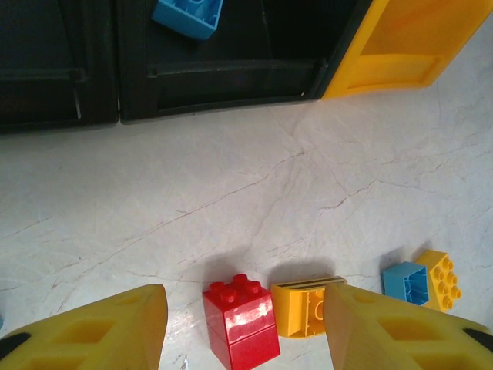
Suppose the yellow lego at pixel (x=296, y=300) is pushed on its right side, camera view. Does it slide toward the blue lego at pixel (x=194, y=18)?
yes

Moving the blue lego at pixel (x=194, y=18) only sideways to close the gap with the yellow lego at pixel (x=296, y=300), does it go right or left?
right

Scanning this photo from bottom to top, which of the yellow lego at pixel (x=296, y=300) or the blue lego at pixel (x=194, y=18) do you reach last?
the blue lego

